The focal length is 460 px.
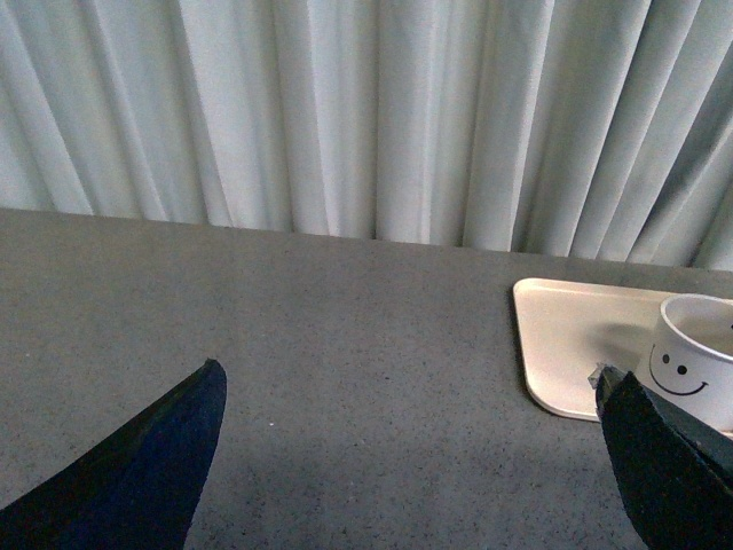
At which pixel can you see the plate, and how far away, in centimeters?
(573, 345), 49.2 centimeters

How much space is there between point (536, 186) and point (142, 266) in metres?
0.564

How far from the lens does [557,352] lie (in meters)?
0.482

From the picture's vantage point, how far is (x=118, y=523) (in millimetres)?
65

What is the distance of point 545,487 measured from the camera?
0.345 metres

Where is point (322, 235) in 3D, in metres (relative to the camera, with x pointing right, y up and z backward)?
(-0.069, 0.073, -0.720)

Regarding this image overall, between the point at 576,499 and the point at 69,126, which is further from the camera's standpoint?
the point at 69,126

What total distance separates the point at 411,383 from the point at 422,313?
0.120 m

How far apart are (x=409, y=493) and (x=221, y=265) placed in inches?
16.39

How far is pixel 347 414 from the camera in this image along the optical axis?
0.403m

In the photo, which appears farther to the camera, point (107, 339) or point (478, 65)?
point (478, 65)

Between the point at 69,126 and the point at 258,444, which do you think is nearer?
the point at 258,444

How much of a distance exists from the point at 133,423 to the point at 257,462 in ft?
1.013

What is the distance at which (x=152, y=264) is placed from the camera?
63.3 centimetres

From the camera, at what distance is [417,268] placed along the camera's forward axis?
633mm

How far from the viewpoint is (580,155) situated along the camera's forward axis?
57.6cm

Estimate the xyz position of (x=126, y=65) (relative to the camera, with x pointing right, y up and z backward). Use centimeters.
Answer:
(-31.2, 28.1, -59.0)

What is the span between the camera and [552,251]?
26.35 inches
